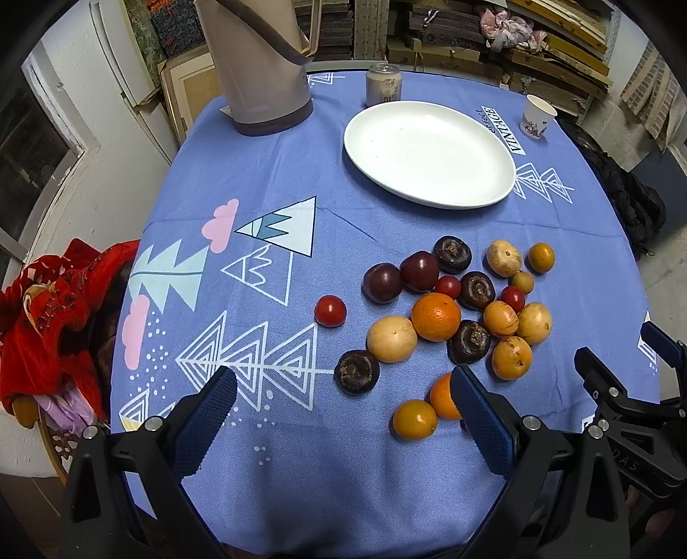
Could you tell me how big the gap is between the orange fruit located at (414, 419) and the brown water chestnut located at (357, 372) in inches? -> About 1 inch.
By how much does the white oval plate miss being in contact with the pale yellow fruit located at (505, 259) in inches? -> About 2 inches.
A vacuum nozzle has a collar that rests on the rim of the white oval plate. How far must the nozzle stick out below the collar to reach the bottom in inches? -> About 1 inch.
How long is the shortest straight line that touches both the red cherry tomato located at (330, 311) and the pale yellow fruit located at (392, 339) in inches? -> About 1 inch.
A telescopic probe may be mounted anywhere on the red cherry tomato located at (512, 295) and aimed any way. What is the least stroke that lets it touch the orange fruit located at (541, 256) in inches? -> About 2 inches.
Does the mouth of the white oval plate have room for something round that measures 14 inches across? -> No.
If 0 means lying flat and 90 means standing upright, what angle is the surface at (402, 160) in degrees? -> About 1 deg.
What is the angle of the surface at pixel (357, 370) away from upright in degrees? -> About 81 deg.
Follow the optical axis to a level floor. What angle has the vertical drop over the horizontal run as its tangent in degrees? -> About 65 deg.
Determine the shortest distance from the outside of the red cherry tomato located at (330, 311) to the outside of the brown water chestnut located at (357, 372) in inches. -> About 1 inch.
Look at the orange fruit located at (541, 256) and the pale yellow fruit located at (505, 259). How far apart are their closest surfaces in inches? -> About 1 inch.
